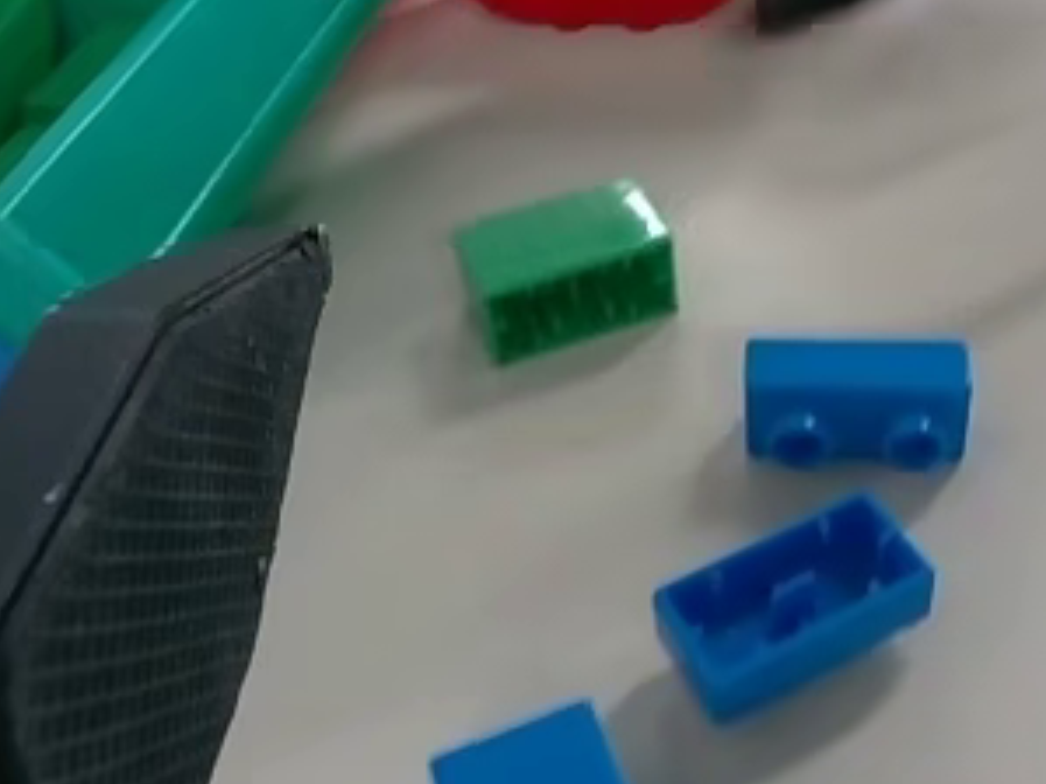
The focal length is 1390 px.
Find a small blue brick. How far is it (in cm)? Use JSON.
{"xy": [820, 593], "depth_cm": 17.8}
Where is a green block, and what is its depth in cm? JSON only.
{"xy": [564, 271], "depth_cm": 22.4}
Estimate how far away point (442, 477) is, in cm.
20.9
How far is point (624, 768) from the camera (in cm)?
17.1
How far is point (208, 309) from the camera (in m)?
0.080
